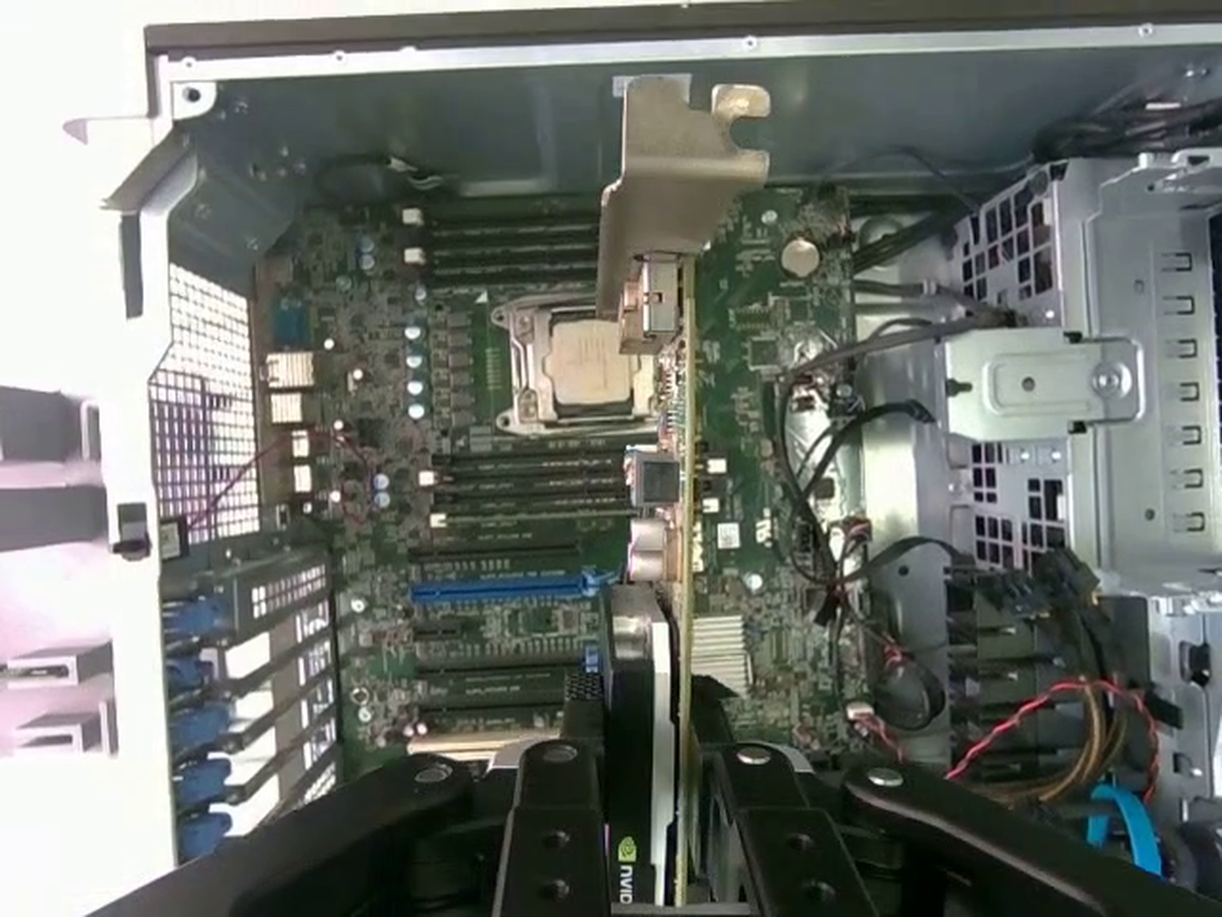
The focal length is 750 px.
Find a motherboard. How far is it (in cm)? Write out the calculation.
Location: (468, 415)
Edge pixels: (288, 493), (774, 465)
Size in pixels = sqrt((774 - 288)^2 + (493 - 465)^2) = 487 px
Actual size: about 25.4 cm
Distance from the camera = focal length * actual size / size in pixels = 750 * 25.4 / 487 = 39.1 cm
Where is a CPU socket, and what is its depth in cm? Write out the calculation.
Location: (575, 383)
Edge pixels: (572, 296), (576, 430)
Size in pixels = sqrt((576 - 572)^2 + (430 - 296)^2) = 134 px
Actual size: about 7.0 cm
Distance from the camera = focal length * actual size / size in pixels = 750 * 7.0 / 134 = 39.2 cm
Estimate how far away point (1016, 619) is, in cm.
32.9
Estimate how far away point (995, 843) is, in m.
0.084
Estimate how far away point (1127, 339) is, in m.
0.325
